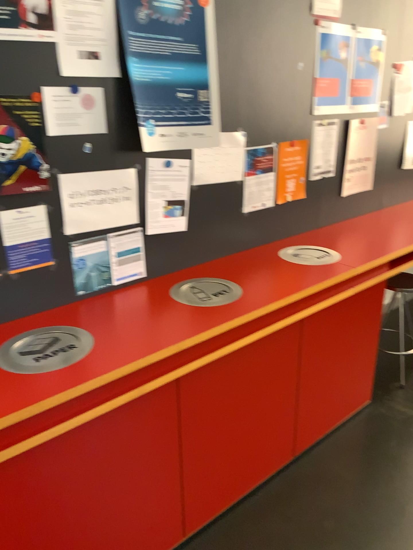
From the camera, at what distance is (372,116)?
258 centimetres

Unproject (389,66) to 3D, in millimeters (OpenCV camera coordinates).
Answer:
(1029, -1135, 2562)

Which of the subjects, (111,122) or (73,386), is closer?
(73,386)

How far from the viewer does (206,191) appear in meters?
1.96

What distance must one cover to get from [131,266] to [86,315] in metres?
0.31

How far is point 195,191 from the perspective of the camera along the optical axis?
1.93 metres

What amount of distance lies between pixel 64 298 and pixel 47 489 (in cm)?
65

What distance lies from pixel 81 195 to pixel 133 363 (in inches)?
25.2

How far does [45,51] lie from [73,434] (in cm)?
113

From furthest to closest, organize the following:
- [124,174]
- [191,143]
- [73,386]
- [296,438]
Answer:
[296,438] → [191,143] → [124,174] → [73,386]

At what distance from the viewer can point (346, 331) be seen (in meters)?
2.10

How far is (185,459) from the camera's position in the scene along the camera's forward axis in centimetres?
160

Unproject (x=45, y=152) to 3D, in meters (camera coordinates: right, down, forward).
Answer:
(-0.52, -0.38, 1.48)

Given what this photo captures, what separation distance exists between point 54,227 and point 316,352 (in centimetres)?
119

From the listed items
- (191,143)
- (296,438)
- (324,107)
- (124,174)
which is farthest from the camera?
(324,107)

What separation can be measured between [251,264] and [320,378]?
0.60 m

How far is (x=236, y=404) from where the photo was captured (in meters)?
1.71

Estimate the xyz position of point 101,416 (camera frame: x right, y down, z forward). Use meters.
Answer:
(-0.30, 0.42, 1.30)

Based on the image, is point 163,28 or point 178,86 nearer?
point 163,28

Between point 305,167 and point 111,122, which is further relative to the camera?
point 305,167

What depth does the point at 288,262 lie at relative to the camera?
206 centimetres

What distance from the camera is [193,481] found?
1669 millimetres

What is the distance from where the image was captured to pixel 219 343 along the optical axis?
1538mm
